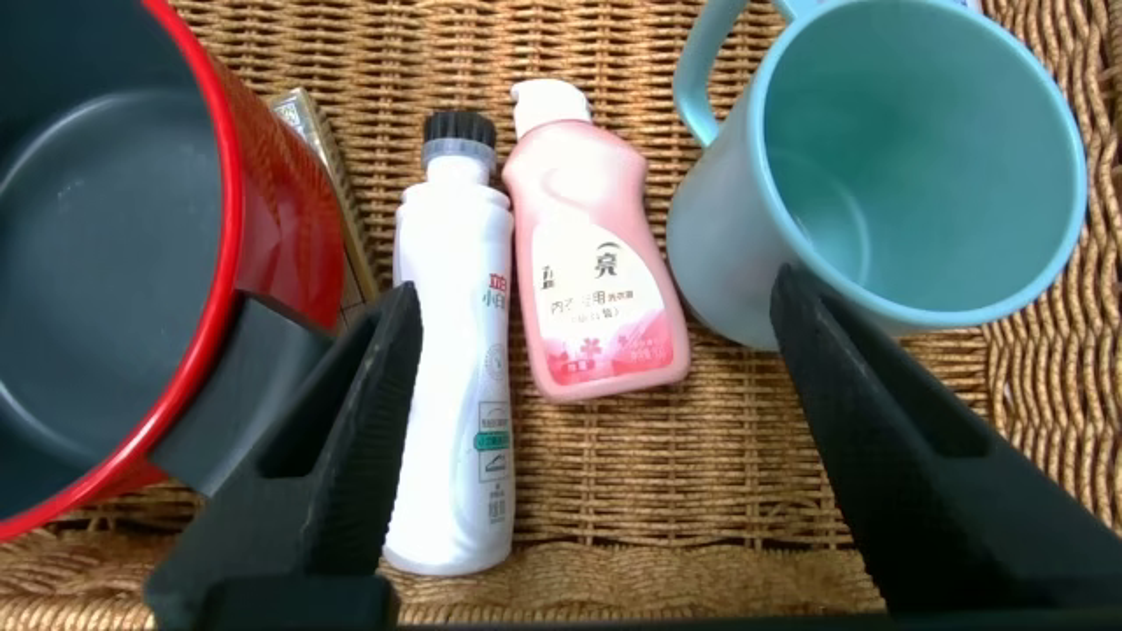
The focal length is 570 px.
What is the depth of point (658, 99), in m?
0.231
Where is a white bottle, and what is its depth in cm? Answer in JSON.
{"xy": [453, 368], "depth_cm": 17.9}
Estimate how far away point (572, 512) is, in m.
0.206
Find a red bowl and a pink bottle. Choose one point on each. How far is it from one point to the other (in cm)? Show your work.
Red bowl: pixel (123, 263), depth ~ 17.3 cm
Pink bottle: pixel (588, 263), depth ~ 18.4 cm
Offset across the image ~ 14.4 cm
Depth offset = 18.4 - 17.3 = 1.1 cm
Total distance = sqrt(offset across the image**2 + depth offset**2) = sqrt(14.4**2 + 1.1**2) = 14.4 cm
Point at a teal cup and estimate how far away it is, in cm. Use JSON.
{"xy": [877, 167], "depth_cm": 17.8}
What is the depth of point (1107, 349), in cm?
17.5
